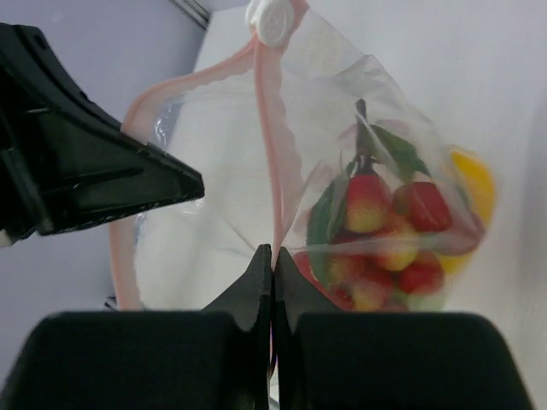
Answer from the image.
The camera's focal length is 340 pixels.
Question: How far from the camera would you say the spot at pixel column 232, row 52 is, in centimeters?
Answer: 73.0 cm.

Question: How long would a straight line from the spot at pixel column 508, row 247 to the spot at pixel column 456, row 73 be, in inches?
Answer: 9.4 in.

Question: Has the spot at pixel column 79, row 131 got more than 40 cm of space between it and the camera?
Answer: Nope.

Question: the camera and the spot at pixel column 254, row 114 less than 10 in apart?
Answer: Nope.

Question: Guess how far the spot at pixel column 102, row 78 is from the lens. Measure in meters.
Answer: 0.695 m.

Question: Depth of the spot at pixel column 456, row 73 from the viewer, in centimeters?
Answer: 44.9 cm.

